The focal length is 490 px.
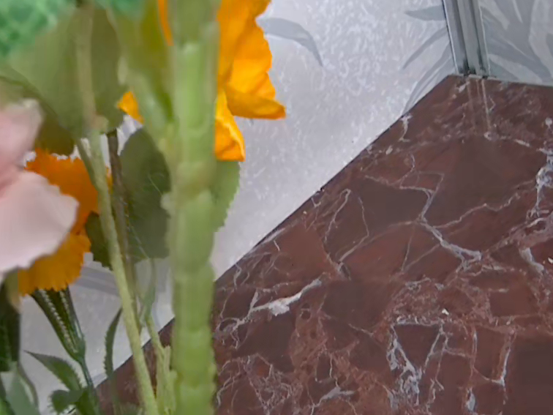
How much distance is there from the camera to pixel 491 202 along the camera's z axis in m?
0.573

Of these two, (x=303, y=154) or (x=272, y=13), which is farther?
(x=303, y=154)

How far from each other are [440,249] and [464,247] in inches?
0.85

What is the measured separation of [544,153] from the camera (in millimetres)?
599

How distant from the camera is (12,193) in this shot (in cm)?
9.1

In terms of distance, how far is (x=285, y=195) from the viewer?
0.667 metres

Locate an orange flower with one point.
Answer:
(245,58)

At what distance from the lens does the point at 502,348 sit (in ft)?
1.476

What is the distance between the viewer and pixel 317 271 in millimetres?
582

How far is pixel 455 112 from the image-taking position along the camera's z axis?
28.03 inches

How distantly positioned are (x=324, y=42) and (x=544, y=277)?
0.362 metres

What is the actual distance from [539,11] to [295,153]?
0.371 metres

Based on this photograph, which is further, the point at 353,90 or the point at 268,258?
the point at 353,90

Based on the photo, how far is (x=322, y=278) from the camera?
0.571 meters

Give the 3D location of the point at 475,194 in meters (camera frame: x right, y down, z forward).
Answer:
(0.214, -0.016, 0.589)

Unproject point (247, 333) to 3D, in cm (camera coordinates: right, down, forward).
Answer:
(-3.6, 12.7, 54.8)

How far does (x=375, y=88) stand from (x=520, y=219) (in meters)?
0.279

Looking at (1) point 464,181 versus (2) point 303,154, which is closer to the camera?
(1) point 464,181
